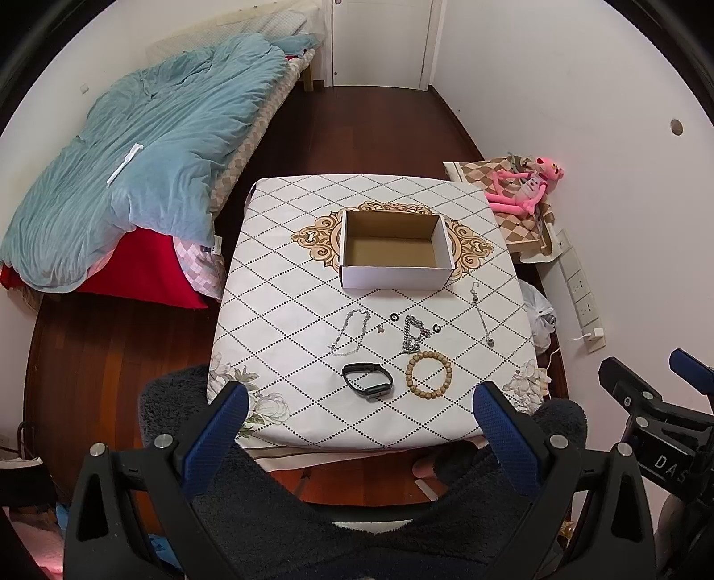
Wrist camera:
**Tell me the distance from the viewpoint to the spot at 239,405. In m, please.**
approximately 0.098 m

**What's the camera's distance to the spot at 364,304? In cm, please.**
approximately 46.2 cm

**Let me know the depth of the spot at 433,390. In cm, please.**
approximately 40.0 cm

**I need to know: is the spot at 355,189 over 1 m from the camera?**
no

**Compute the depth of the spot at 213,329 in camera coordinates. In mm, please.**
approximately 886 mm

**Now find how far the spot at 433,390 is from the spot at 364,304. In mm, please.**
approximately 182 mm

